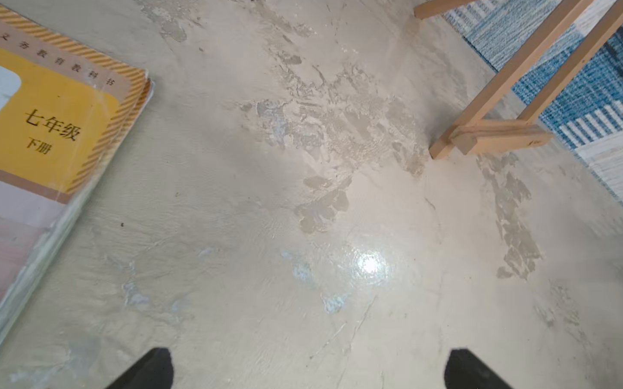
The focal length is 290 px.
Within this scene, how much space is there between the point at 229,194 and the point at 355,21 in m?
0.261

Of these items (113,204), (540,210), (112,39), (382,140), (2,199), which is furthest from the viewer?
(540,210)

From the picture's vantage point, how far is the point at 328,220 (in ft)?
0.816

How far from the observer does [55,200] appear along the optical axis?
0.151 m

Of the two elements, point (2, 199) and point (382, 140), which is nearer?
point (2, 199)

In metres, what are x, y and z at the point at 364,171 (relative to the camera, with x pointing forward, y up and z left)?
(0.286, 0.022, -0.052)

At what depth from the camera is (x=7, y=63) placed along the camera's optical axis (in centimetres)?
16.1

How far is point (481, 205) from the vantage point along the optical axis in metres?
0.364

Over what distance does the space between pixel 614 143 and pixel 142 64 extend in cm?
76.7

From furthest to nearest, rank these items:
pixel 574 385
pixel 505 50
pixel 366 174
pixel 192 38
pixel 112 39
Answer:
pixel 505 50
pixel 574 385
pixel 366 174
pixel 192 38
pixel 112 39

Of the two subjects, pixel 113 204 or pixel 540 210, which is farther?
pixel 540 210

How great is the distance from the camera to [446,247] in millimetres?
311

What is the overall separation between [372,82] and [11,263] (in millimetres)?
323

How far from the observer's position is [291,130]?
0.841 ft

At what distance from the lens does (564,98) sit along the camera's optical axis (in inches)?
20.39

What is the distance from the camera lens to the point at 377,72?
1.113 feet

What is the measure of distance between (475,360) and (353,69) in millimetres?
294

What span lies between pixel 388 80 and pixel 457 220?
0.569 ft

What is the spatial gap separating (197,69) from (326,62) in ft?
0.436

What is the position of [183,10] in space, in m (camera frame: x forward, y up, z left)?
(0.239, 0.141, 0.104)

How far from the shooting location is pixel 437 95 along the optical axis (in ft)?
1.274

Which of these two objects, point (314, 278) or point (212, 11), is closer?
point (314, 278)

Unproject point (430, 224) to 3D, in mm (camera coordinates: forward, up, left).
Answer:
(310, -31, -127)
